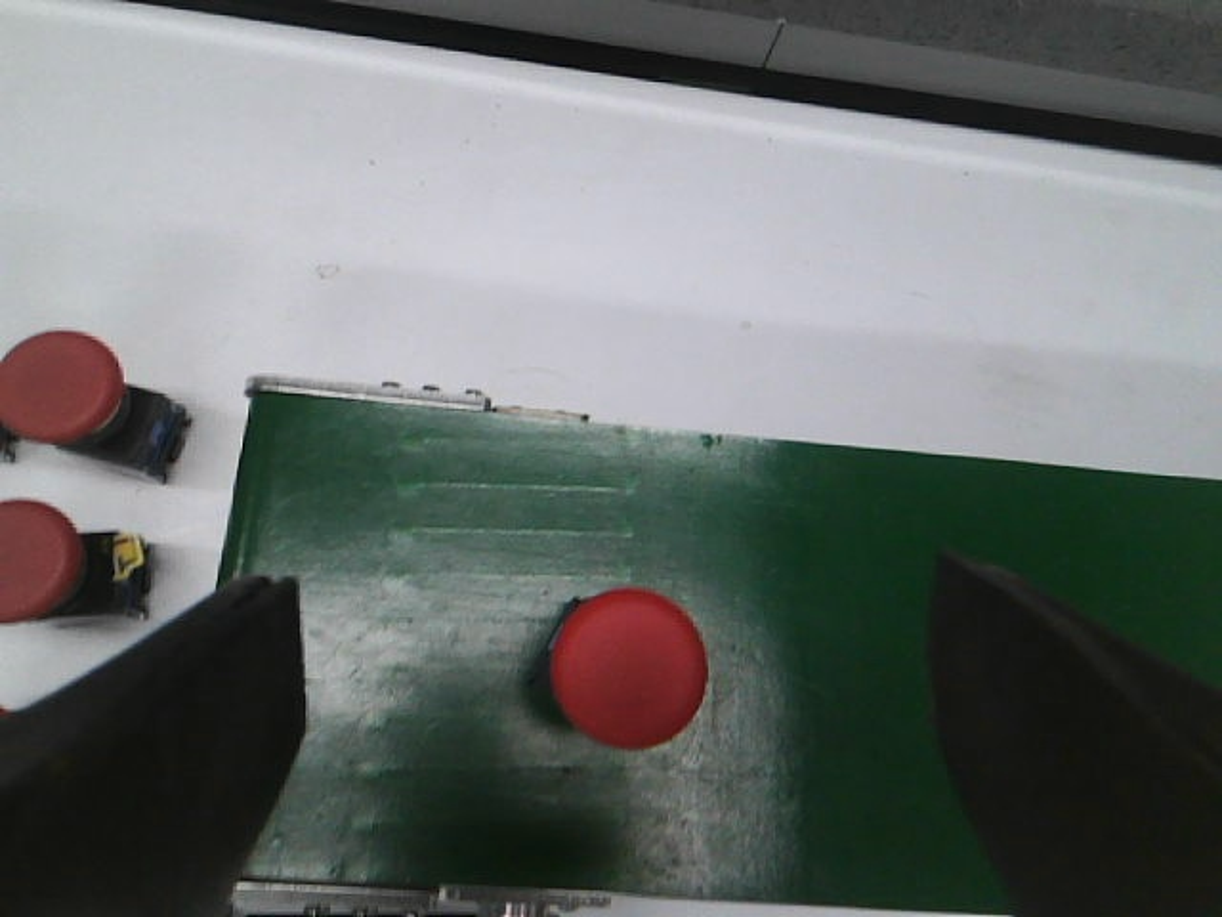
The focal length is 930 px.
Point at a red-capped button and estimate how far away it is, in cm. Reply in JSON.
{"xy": [631, 663], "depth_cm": 22.8}
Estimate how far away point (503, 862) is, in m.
0.277
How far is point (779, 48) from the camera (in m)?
0.417
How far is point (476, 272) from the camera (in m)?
0.399
